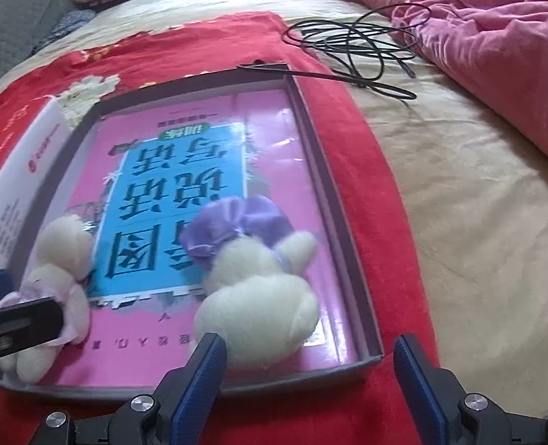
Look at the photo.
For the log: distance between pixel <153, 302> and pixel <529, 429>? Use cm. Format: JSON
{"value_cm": 18.5}
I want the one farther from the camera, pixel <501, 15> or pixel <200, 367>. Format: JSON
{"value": "pixel <501, 15>"}
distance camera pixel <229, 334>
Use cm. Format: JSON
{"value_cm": 11.9}
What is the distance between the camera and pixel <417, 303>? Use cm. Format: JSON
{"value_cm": 15.7}
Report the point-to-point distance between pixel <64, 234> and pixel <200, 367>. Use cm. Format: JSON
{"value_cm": 13.1}
